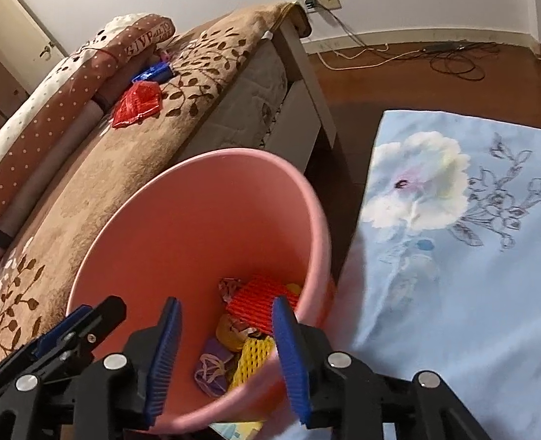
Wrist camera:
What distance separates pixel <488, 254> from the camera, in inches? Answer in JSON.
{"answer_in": 5.8}
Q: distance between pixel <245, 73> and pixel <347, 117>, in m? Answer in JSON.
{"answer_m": 0.634}
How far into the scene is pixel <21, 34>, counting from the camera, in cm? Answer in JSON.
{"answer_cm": 159.9}
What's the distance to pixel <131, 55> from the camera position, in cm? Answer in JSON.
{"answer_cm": 55.7}
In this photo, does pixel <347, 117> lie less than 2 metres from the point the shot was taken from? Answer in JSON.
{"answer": true}
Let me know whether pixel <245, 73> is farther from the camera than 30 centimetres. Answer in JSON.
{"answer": true}
